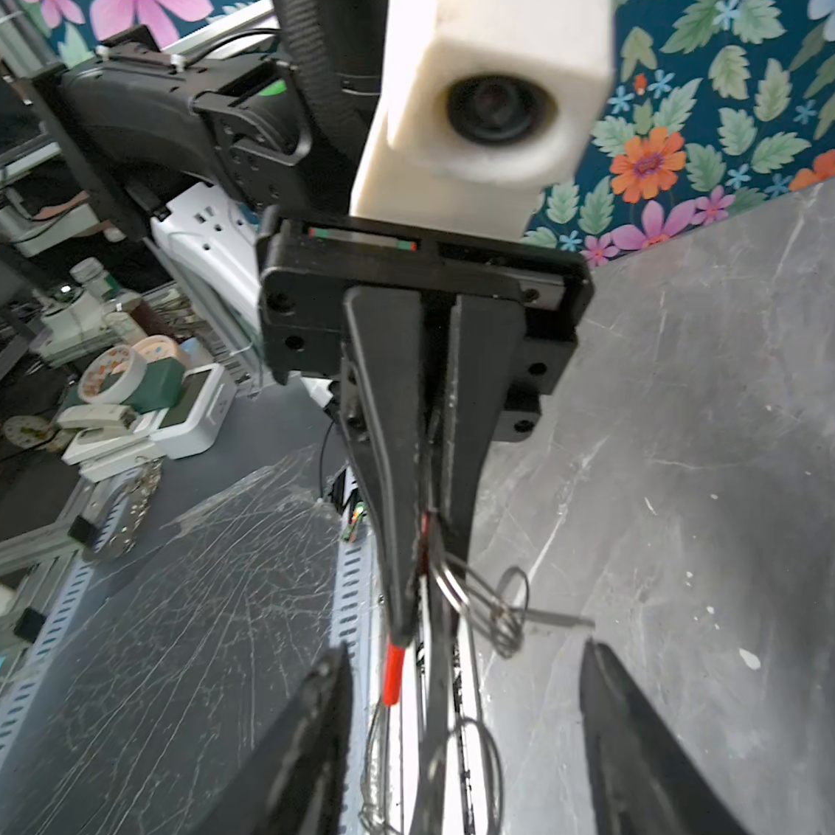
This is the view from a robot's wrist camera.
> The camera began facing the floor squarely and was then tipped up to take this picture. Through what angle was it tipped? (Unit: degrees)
49
